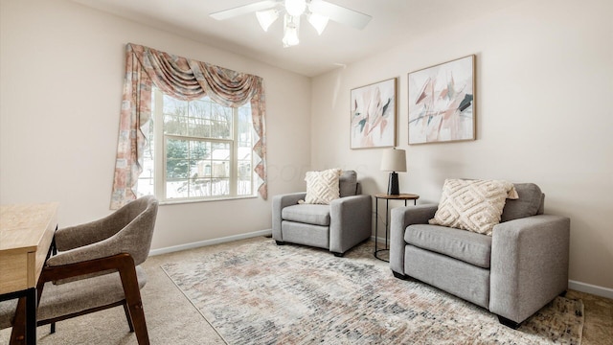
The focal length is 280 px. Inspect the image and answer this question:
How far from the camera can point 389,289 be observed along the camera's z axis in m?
2.17

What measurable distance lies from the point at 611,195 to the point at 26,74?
15.7 ft

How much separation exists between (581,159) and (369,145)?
2050mm

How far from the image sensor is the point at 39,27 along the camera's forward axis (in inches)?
95.2

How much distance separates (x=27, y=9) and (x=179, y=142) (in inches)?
65.1

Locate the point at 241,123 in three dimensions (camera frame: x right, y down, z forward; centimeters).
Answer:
(-90, -69, 383)

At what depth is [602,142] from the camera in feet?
6.81

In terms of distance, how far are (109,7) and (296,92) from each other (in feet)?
8.09

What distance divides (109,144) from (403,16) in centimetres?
319

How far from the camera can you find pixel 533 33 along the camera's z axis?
239 centimetres

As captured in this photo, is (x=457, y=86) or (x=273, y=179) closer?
(x=457, y=86)

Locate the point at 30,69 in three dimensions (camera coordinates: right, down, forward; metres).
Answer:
(-2.39, -0.89, 2.38)

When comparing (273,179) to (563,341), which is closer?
(563,341)

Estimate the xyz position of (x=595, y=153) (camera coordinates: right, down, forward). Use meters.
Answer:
(2.21, -0.14, 2.11)

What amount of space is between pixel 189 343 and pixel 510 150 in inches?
116

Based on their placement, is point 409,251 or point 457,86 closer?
point 409,251

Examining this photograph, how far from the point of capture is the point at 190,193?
339cm

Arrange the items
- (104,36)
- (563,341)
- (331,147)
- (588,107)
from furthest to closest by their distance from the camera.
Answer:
1. (331,147)
2. (104,36)
3. (588,107)
4. (563,341)

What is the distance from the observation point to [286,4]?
5.75ft

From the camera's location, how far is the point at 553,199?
2.30 meters

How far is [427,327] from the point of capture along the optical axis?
1671 millimetres

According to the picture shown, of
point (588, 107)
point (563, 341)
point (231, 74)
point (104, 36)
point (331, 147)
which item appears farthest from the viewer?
point (331, 147)

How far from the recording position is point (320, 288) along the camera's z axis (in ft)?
7.19
